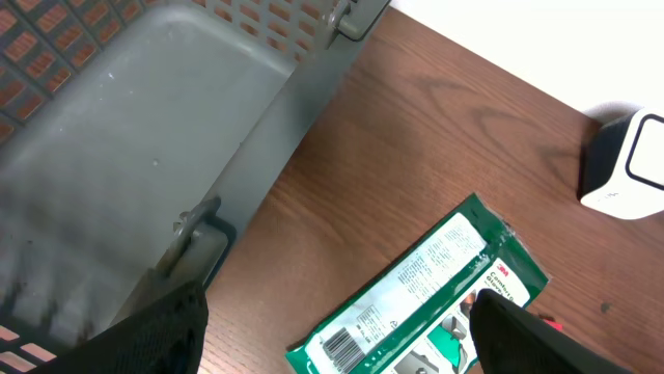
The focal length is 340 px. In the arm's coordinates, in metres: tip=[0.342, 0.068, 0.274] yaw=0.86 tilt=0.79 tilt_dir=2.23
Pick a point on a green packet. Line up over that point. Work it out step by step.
Green packet: pixel (397, 331)
Going straight down, the gripper lands at: (280, 299)
Gap right in the image ≈ 0.123 m
Gap up in the image ≈ -0.033 m
Image right, in the arm's axes = (cos(yaw), sin(yaw)) = (cos(0.86), sin(0.86)) = (0.652, 0.758)
Image up, in the arm's axes = (-sin(yaw), cos(yaw)) = (-0.758, 0.652)
Move = gap right * image right + gap up * image up = 0.123 * (0.652, 0.758) + (-0.033) * (-0.758, 0.652) = (0.105, 0.072) m
Target = tip + move = (0.342, 0.068) + (0.105, 0.072) = (0.447, 0.140) m
Distance to move = sqrt(0.105^2 + 0.072^2) = 0.127 m
Lined up already (within 0.02 m)? 0.127 >= 0.02, so no
